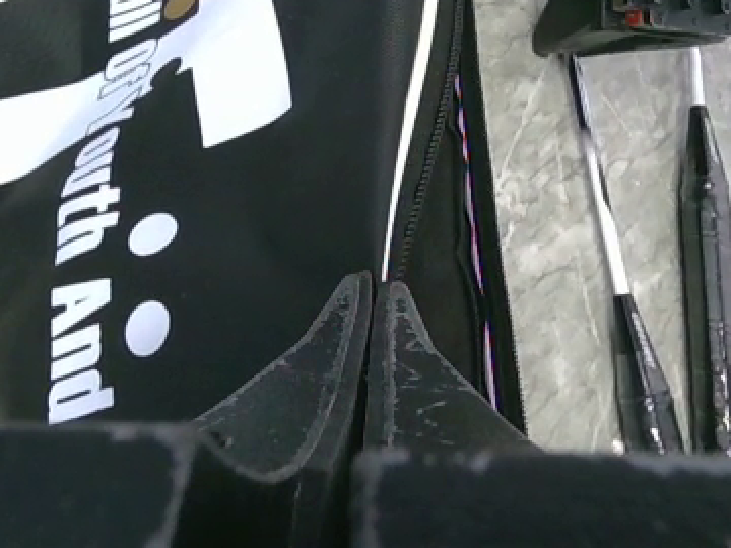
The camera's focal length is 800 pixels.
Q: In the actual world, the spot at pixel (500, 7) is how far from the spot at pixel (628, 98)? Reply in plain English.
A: Approximately 0.090 meters.
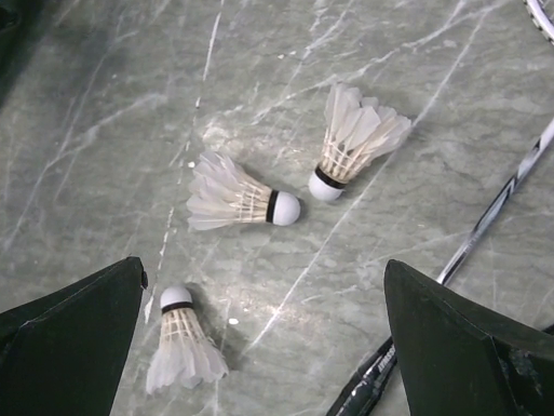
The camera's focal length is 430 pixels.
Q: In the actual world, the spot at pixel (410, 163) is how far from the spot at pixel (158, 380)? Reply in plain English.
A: Approximately 0.249 meters.
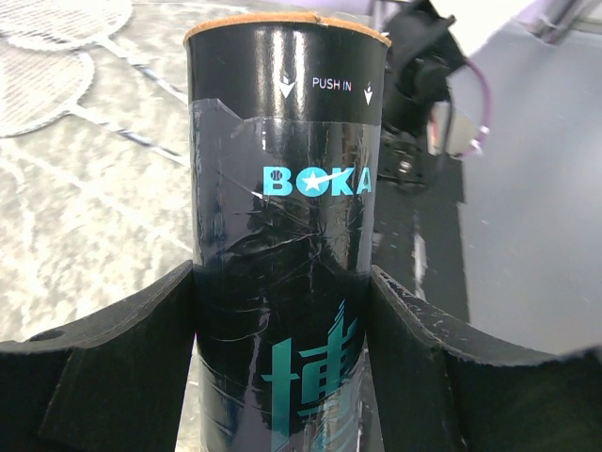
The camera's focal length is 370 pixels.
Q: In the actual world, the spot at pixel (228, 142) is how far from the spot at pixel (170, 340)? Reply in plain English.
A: Approximately 0.060 meters.
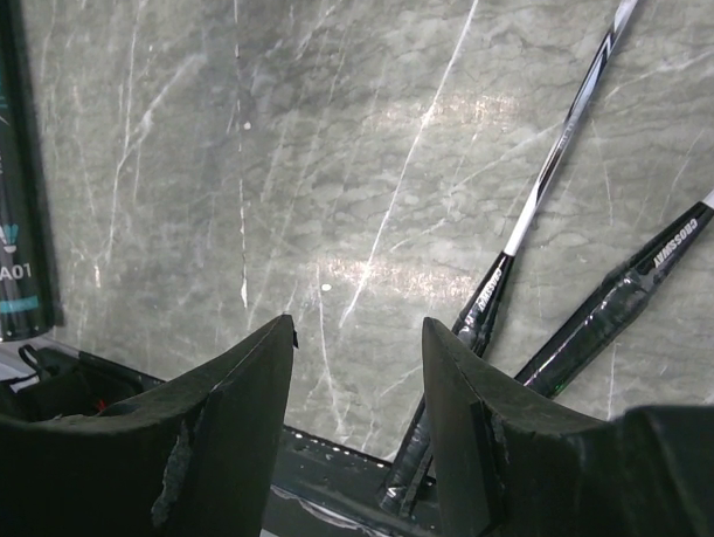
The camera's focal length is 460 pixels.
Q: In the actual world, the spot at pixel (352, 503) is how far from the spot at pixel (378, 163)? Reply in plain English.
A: Approximately 0.278 meters.
